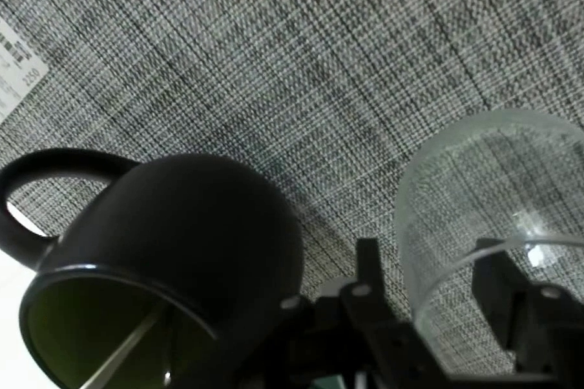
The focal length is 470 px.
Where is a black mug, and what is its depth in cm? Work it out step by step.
Position in the image: (183, 237)
Opposite edges: (21, 326), (239, 163)
Size in the image = √((239 - 21)² + (326 - 163)²) = 272 px
True size ≈ 10.8 cm
Depth = focal length · true size / size in the image = 470 · 10.8 / 272 = 18.7 cm
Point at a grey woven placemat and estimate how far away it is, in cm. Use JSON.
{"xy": [298, 80], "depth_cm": 22.4}
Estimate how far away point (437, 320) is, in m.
0.287
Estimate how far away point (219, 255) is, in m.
0.180
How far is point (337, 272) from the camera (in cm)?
28.2
